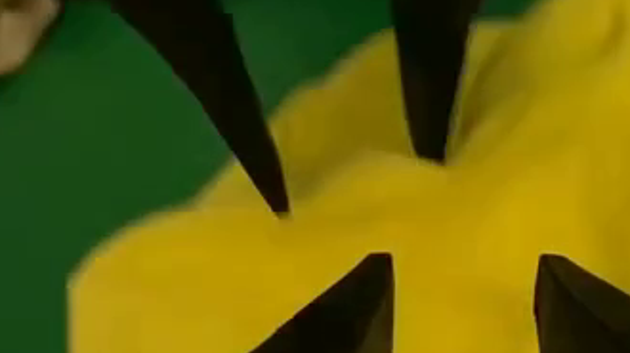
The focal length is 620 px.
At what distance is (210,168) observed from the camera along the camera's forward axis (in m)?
0.243

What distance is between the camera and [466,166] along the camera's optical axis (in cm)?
17.8

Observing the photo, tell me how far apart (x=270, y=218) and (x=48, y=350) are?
9.8 centimetres

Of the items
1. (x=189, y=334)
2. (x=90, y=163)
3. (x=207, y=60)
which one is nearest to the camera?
(x=207, y=60)

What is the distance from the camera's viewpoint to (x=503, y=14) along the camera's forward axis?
0.753 ft

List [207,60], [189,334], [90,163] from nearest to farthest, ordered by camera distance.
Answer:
1. [207,60]
2. [189,334]
3. [90,163]

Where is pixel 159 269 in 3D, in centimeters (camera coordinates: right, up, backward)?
(-4.8, -2.9, -20.1)

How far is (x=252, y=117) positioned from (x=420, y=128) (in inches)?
1.80

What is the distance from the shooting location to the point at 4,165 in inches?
11.19

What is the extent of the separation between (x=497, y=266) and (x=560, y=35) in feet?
0.247

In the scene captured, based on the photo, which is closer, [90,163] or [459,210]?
[459,210]

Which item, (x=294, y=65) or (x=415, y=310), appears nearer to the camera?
(x=415, y=310)

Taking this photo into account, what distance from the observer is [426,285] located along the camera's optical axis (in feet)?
0.560

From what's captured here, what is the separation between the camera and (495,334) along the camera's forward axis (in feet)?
0.517

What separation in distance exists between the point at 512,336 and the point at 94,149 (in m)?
0.190

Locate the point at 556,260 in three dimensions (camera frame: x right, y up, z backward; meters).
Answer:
(0.041, -0.014, -0.099)

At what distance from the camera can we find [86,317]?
204 mm

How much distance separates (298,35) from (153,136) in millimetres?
73

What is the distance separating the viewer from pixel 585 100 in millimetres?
173

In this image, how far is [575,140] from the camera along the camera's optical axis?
6.65 inches

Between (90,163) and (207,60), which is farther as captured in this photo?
(90,163)

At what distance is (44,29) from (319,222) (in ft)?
0.658

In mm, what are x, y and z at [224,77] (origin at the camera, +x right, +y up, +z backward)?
(-20, 22, -142)
